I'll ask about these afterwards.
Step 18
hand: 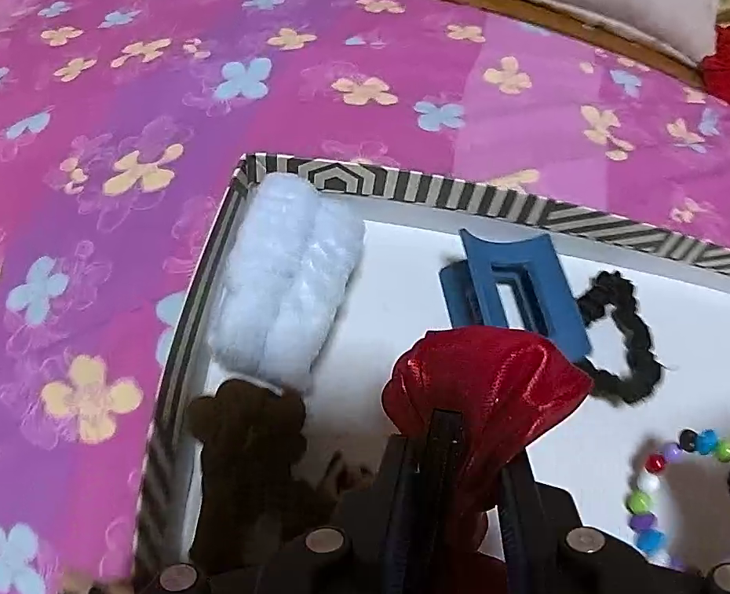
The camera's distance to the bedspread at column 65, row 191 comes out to 24.4 cm.
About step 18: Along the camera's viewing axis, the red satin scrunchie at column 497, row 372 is 11.3 cm out.
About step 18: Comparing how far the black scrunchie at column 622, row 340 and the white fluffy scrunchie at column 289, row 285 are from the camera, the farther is the black scrunchie.
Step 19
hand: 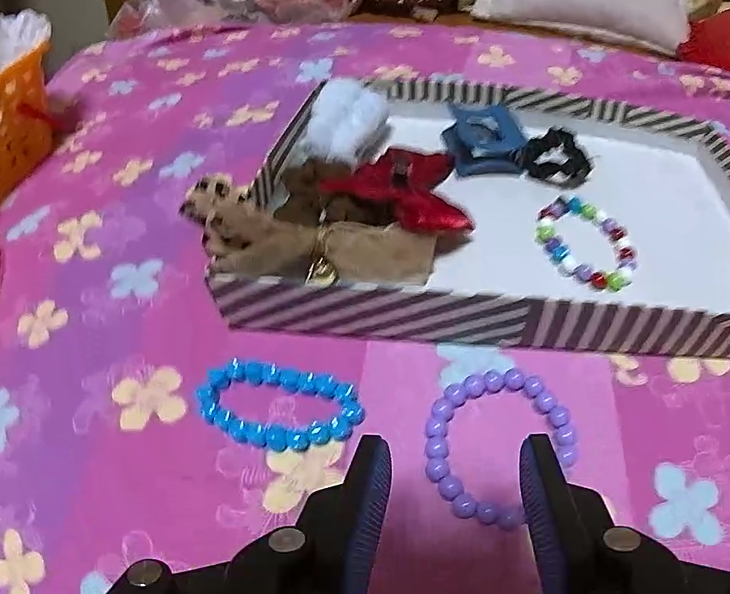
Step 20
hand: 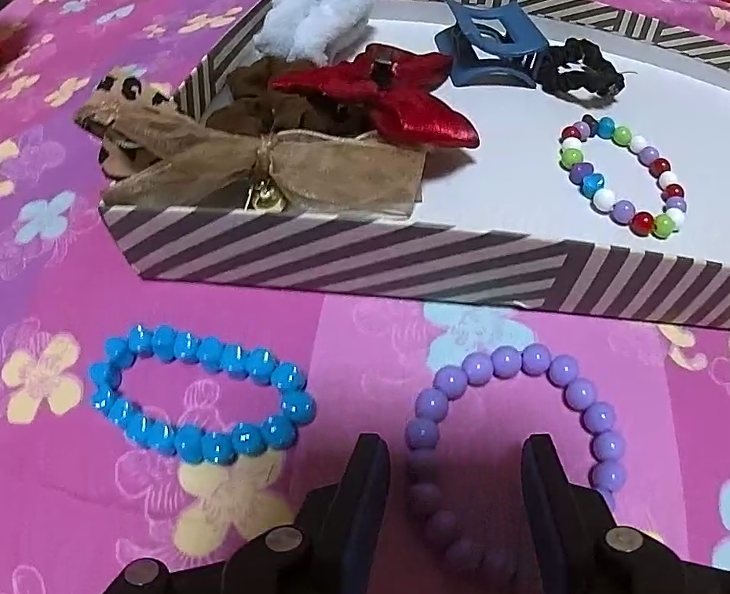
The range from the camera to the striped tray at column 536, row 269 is 13.3 cm.
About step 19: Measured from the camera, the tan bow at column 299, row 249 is 23.3 cm away.
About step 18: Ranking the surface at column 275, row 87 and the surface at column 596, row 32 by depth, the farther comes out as the surface at column 596, row 32.
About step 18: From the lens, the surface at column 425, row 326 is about 21.3 cm away.
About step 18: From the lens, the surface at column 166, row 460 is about 14.8 cm away.
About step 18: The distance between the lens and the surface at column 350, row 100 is 30.5 cm.
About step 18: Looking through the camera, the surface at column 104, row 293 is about 21.1 cm away.
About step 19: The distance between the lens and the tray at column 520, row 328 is 20.6 cm.
